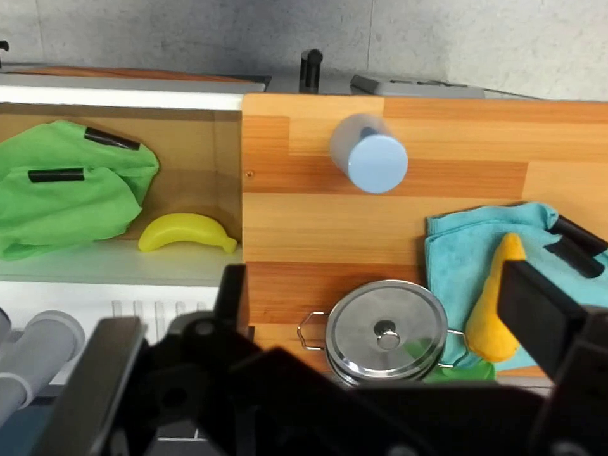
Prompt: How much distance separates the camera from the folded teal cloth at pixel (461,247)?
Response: ~14.9in.

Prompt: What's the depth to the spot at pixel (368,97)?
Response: ~13.8in.

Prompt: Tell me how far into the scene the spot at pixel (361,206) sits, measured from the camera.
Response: ~14.8in.

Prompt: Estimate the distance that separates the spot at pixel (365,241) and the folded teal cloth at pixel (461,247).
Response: ~3.0in.

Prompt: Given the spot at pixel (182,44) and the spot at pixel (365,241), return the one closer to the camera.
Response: The spot at pixel (365,241).

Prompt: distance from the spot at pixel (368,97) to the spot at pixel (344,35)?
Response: ~23.4in.

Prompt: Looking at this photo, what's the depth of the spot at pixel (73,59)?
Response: ~35.0in.

